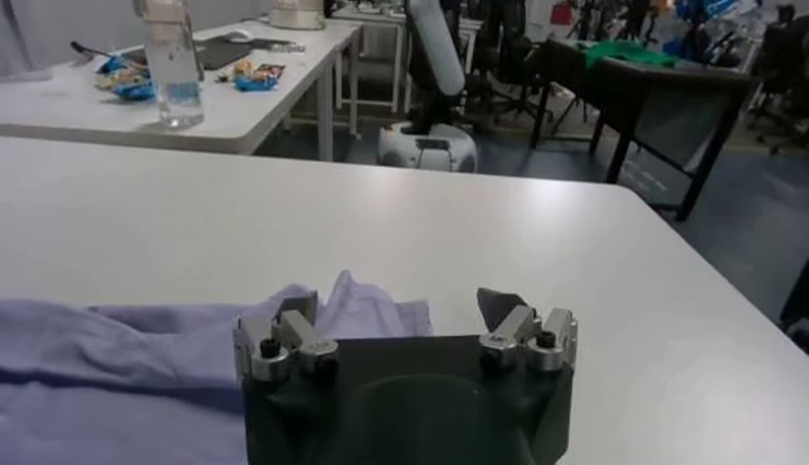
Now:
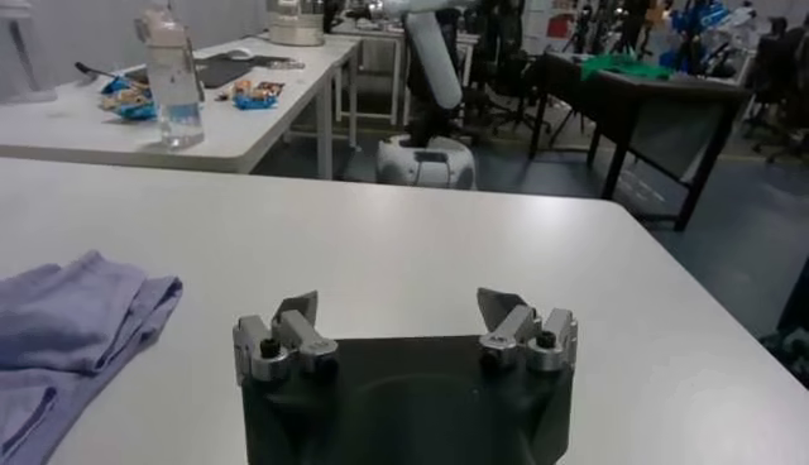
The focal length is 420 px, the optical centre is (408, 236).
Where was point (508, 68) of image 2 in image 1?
[511, 56]
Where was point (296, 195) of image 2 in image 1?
[299, 176]
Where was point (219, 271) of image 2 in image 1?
[221, 251]
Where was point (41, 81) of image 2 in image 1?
[35, 60]
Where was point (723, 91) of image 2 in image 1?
[729, 79]
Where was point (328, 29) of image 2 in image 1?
[328, 14]
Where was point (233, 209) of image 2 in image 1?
[234, 189]
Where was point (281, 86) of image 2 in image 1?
[282, 68]
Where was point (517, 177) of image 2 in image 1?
[519, 166]
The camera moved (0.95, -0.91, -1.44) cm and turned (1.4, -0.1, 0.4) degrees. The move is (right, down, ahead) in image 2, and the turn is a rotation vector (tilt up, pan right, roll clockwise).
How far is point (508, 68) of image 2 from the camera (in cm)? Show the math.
Match in image 1: (511, 56)
Lens distortion: small
Corrected for the turn = (511, 56) rotated by (-1.4, 0.1, -0.4) degrees = (510, 67)
Disparity in x = 510 - 508 = 2 px, too small to triangulate
Estimated depth ≈ 350.2 cm
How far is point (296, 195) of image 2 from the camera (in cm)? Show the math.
Match in image 1: (299, 176)
Lens distortion: small
Corrected for the turn = (299, 176) rotated by (-1.4, 0.1, -0.4) degrees = (300, 187)
Disparity in y = 187 - 195 = -8 px, too small to triangulate
Estimated depth ≈ 58.4 cm
